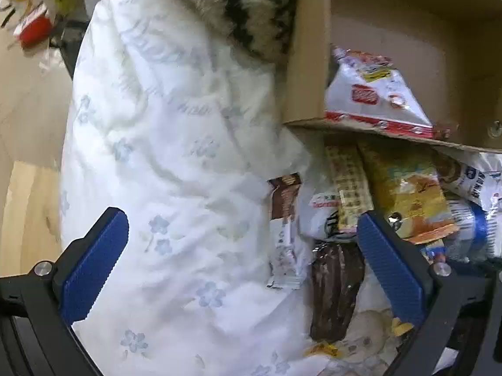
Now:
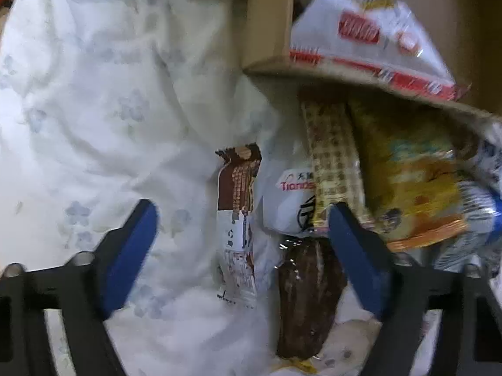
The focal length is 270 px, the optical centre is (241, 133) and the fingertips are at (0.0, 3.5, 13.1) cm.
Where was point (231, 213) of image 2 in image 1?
[282, 220]
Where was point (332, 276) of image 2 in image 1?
[351, 272]
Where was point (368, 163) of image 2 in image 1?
[374, 184]
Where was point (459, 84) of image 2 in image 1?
[441, 125]
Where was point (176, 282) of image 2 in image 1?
[235, 277]
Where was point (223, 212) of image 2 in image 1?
[275, 220]
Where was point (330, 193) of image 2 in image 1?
[349, 206]
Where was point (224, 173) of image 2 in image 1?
[275, 194]
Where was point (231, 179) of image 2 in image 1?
[281, 197]
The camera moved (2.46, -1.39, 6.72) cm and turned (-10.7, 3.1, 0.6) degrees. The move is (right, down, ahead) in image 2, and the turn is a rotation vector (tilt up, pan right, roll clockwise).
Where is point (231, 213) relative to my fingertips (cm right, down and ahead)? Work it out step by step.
In image 1: (282, 220)
Lens distortion: small
With the camera's turn undone = (282, 220) rotated by (10.7, -3.1, -0.6) degrees = (266, 166)
Parallax in y = 166 - 213 = -47 px
Pixels from centre = 166 - 133 = 33 px
Depth = (focal length * move down - pixels from centre * move ahead) / parallax = (270 * (-1.39) - 33 * 6.72) / (-47) = (-375.3 - 221.76) / (-47) = -597.06 / (-47) = 12.7 cm
Right of the camera = (x - centre x) * depth / focal length = (231 - 241) * 12.7 / 270 = -0.5 cm
Down from the camera = (y - centre y) * depth / focal length = (213 - 133) * 12.7 / 270 = 3.8 cm
Offset = (right, down, depth) - fingertips = (-0.5, 3.8, 12.7) - (0.0, 3.5, 13.1) = (-0.5, 0.3, -0.4) cm
Between the fingers? yes
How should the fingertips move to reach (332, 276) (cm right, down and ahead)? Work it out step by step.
In image 1: (351, 272)
Lens distortion: too large to triangulate
Depth ~ 14.9 cm
Right of the camera ~ 5.8 cm
Down from the camera ~ 9.2 cm
Offset = (right, down, depth) - fingertips = (5.8, 9.2, 14.9) - (0.0, 3.5, 13.1) = (5.8, 5.7, 1.8) cm
Between the fingers? no
